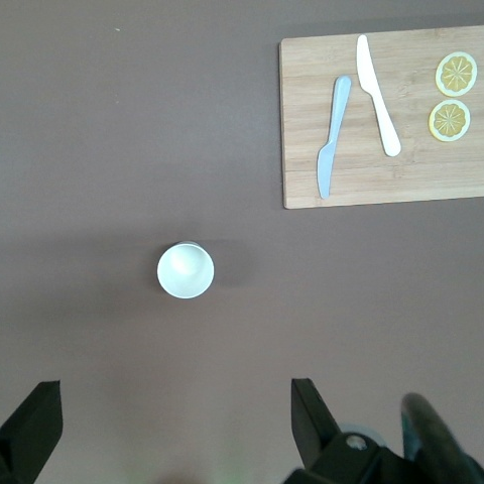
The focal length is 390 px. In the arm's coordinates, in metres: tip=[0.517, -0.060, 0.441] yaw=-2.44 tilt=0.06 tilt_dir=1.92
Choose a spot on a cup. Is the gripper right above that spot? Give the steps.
Cup: at (185, 267)
Spot straight below the gripper: (197, 234)
Offset right in the image ≈ -0.019 m
Offset up in the image ≈ -0.047 m
Image right, in the arm's axes = (cos(yaw), sin(yaw)) = (cos(-2.44), sin(-2.44)) = (-0.764, -0.645)
Image up, in the arm's axes = (-sin(yaw), cos(yaw)) = (0.645, -0.764)
Move = offset right × image right + offset up × image up = -0.019 × (-0.764, -0.645) + (-0.047) × (0.645, -0.764) = (-0.016, 0.048) m
Goal = tip + move = (0.517, -0.060) + (-0.016, 0.048) = (0.501, -0.012) m
Distance to move = √((-0.016)² + 0.048²) = 0.051 m
Lined up (within 0.02 m)? 0.051 ≥ 0.02, so no
